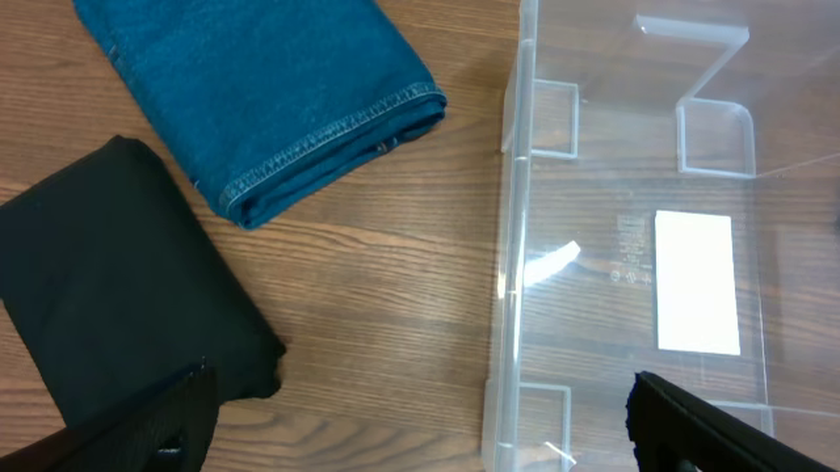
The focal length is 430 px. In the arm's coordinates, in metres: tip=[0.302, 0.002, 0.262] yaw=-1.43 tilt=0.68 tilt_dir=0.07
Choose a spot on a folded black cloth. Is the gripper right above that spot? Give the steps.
Folded black cloth: at (118, 289)
Where the gripper would land: (401, 346)
Error right in the image ≈ -0.210 m
Error up in the image ≈ 0.041 m
Image right, in the arm's axes = (cos(yaw), sin(yaw)) = (cos(-1.43), sin(-1.43)) = (0.140, -0.990)
Image up, in the arm's axes = (-sin(yaw), cos(yaw)) = (0.990, 0.140)
Move = error right · image right + error up · image up = -0.210 · (0.140, -0.990) + 0.041 · (0.990, 0.140) = (0.011, 0.214) m
Goal = tip + move = (0.302, 0.002) + (0.011, 0.214) = (0.313, 0.216) m
Distance to move = √(0.011² + 0.214²) = 0.214 m
Lined up (within 0.02 m)? 0.214 ≥ 0.02, so no
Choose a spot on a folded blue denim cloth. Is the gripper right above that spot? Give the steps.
Folded blue denim cloth: at (263, 106)
Where the gripper would land: (401, 346)
Error right in the image ≈ -0.111 m
Error up in the image ≈ 0.183 m
Image right, in the arm's axes = (cos(yaw), sin(yaw)) = (cos(-1.43), sin(-1.43)) = (0.140, -0.990)
Image up, in the arm's axes = (-sin(yaw), cos(yaw)) = (0.990, 0.140)
Move = error right · image right + error up · image up = -0.111 · (0.140, -0.990) + 0.183 · (0.990, 0.140) = (0.166, 0.136) m
Goal = tip + move = (0.302, 0.002) + (0.166, 0.136) = (0.468, 0.138) m
Distance to move = √(0.166² + 0.136²) = 0.215 m
Lined up (within 0.02 m)? 0.215 ≥ 0.02, so no
